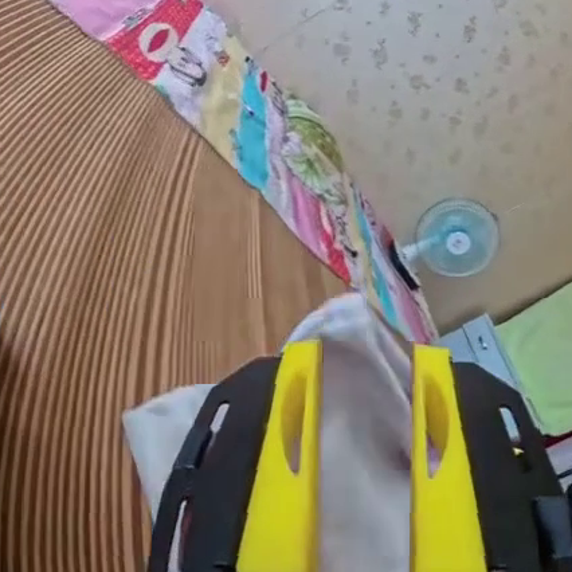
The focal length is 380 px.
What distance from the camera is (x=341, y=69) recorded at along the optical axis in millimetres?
1246

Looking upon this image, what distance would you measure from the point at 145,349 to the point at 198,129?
1.475ft

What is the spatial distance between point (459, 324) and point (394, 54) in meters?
1.882

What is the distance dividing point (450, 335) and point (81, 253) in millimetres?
2469

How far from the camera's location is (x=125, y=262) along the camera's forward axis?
0.376 metres

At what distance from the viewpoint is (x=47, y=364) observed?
25.3 centimetres

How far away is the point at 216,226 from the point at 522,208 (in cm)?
181.5

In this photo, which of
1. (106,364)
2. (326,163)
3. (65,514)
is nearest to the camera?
(65,514)

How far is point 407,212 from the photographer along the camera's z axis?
5.734ft

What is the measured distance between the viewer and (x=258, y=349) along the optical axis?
48.9cm

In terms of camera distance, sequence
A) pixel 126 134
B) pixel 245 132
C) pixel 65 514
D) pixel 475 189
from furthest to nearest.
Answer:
1. pixel 475 189
2. pixel 245 132
3. pixel 126 134
4. pixel 65 514

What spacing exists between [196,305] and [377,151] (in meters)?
1.303

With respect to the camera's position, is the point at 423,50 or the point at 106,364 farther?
the point at 423,50

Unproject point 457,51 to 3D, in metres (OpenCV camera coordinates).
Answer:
(0.570, -0.894, 1.178)

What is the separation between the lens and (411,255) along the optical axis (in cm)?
168.4

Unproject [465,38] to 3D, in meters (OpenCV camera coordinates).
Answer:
(0.586, -0.936, 1.137)

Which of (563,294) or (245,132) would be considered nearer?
(245,132)

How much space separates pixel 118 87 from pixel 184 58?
0.323 meters

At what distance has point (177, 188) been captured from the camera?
51.4 centimetres

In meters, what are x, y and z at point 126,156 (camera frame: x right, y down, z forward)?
(-0.201, -0.163, 0.451)

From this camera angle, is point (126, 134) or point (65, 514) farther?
point (126, 134)

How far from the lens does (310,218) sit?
994 mm

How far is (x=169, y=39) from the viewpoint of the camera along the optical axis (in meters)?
0.727
